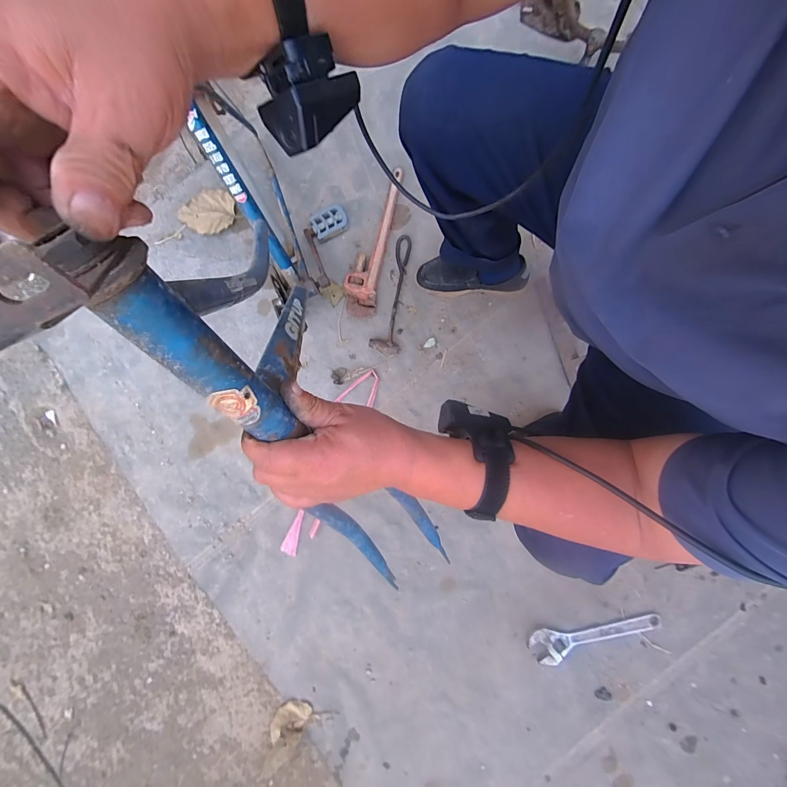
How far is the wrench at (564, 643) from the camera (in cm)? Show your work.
Opposite edges: (527, 644), (660, 626)
Real size across the line of sight ≈ 28.7 cm
Apparent size = sqrt((660 - 527)^2 + (644 - 626)^2) = 134 px
Focal length ≈ 340 px
Depth = focal length * real size / apparent size = 340 * 28.7 / 134 = 72.8 cm
